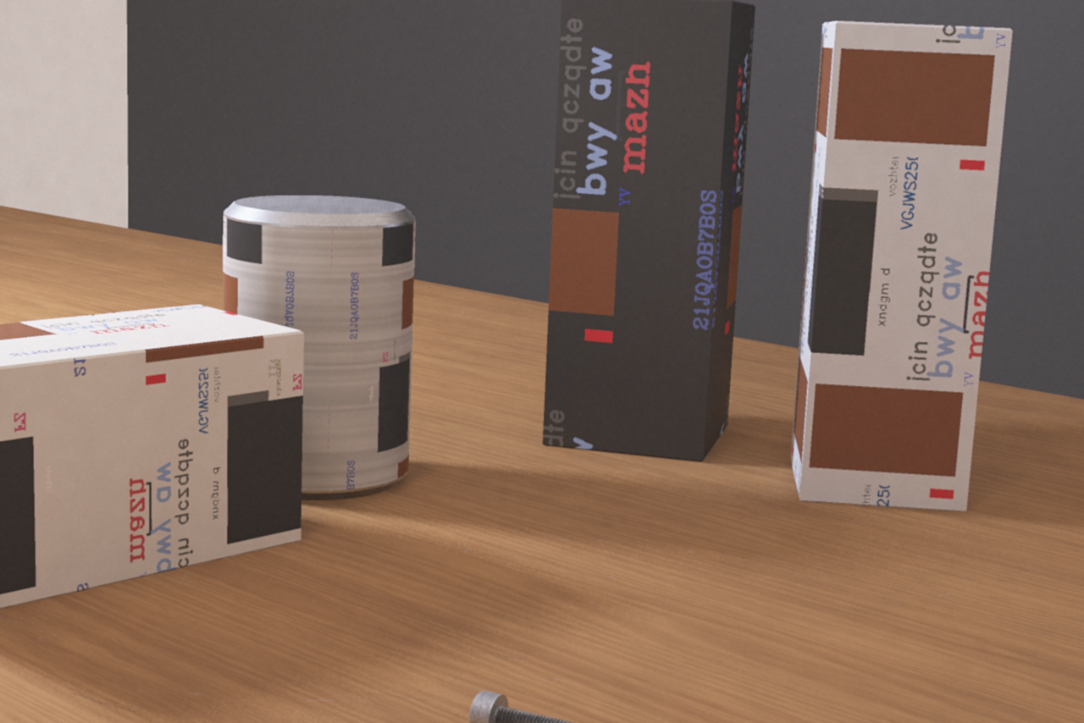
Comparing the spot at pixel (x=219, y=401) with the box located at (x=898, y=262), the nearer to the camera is the spot at pixel (x=219, y=401).
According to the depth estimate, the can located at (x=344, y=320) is 0.621 m from the camera.
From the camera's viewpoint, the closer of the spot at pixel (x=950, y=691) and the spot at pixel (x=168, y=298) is the spot at pixel (x=950, y=691).
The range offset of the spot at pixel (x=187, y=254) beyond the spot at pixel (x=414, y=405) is 0.473 m.
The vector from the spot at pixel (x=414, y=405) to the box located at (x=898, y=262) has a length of 0.263 m.
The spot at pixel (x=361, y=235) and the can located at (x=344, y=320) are 0.032 m apart.
